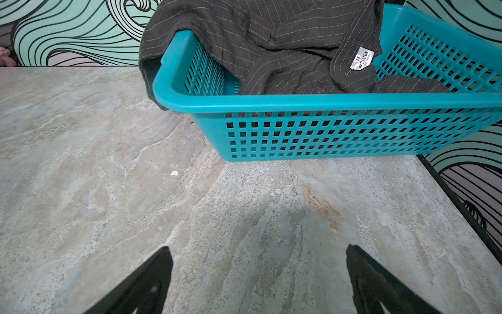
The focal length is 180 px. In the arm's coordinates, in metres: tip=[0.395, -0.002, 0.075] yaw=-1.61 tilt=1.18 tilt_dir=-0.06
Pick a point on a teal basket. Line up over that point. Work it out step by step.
Teal basket: pixel (262, 127)
Going straight down, the gripper lands at: (251, 278)
Gap right in the image: about 0.006 m
Gap up in the image: about 0.094 m
Image right, in the arm's axes = (cos(yaw), sin(yaw)) = (cos(-1.61), sin(-1.61)) = (-0.039, -0.999)
Image up, in the arm's axes = (-sin(yaw), cos(yaw)) = (0.999, -0.039)
Move = gap right * image right + gap up * image up = 0.006 * (-0.039, -0.999) + 0.094 * (0.999, -0.039) = (0.094, -0.010) m
Target = tip + move = (0.395, -0.002) + (0.094, -0.010) = (0.489, -0.012) m
Distance to move = sqrt(0.094^2 + (-0.010)^2) = 0.095 m
Lined up to begin with (within 0.02 m)? 0.095 >= 0.02, so no
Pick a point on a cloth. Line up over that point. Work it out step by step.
Cloth: pixel (286, 45)
Going straight down, the gripper lands at: (251, 278)
Gap right in the image: about 0.049 m
Gap up in the image: about 0.275 m
Image right, in the arm's axes = (cos(yaw), sin(yaw)) = (cos(-1.61), sin(-1.61)) = (-0.039, -0.999)
Image up, in the arm's axes = (-sin(yaw), cos(yaw)) = (0.999, -0.039)
Move = gap right * image right + gap up * image up = 0.049 * (-0.039, -0.999) + 0.275 * (0.999, -0.039) = (0.273, -0.060) m
Target = tip + move = (0.395, -0.002) + (0.273, -0.060) = (0.668, -0.062) m
Distance to move = sqrt(0.273^2 + (-0.060)^2) = 0.280 m
Lined up to begin with (within 0.02 m)? 0.280 >= 0.02, so no
